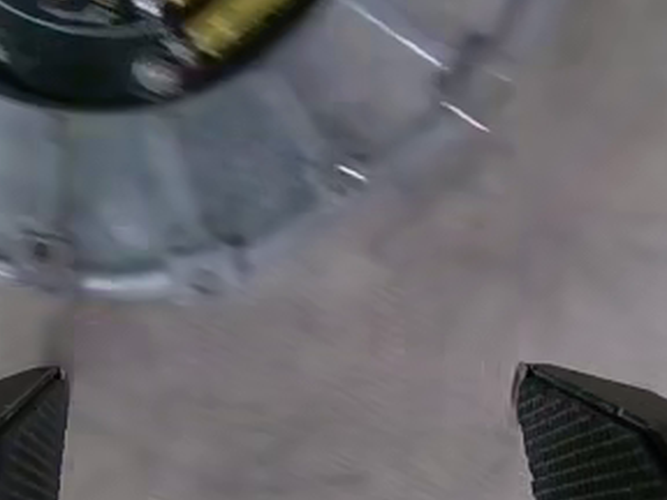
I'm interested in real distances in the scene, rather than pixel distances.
### How far would I have to move to get from pixel <482, 216> to pixel <38, 438> in a straight line?
5.9 centimeters

### camera to pixel <438, 443> distance pls
11.6 centimeters

### What's the camera depth reading for pixel <482, 216>?
11.4 centimeters

### How long would a straight line from pixel <339, 181> to pixel <538, 130> be?
2.5 centimeters

### For this image, determine the depth of pixel <538, 130>.
11.4 centimeters

